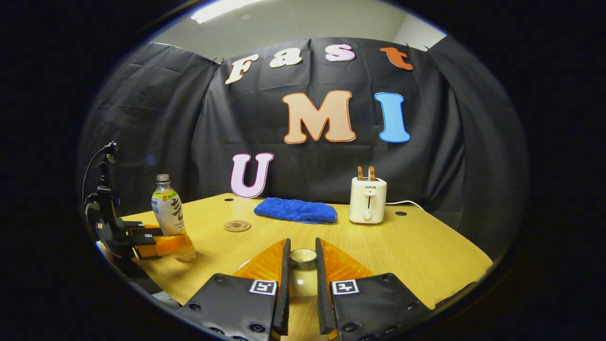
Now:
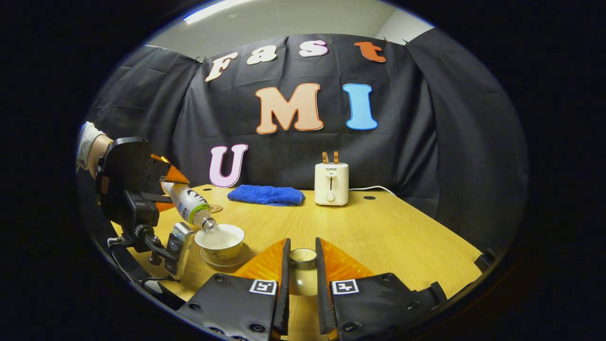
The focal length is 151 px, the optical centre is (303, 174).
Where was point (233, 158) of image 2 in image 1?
[257, 167]
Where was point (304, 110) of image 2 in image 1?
[336, 119]
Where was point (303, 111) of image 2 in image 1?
[335, 120]
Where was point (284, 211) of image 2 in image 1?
[318, 230]
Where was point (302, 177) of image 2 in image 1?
[331, 191]
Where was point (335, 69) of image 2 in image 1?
[365, 76]
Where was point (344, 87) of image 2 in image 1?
[376, 96]
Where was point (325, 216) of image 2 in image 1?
[361, 235]
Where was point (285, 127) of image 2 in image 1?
[315, 137]
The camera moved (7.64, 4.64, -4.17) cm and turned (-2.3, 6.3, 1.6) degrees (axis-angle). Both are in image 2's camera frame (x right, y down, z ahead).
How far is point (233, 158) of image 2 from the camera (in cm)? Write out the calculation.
Match in image 1: (257, 167)
Lens distortion: too large to triangulate
Estimated depth ~ 93.8 cm
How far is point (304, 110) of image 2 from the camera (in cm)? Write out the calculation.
Match in image 1: (336, 119)
Lens distortion: too large to triangulate
Estimated depth ~ 80.1 cm
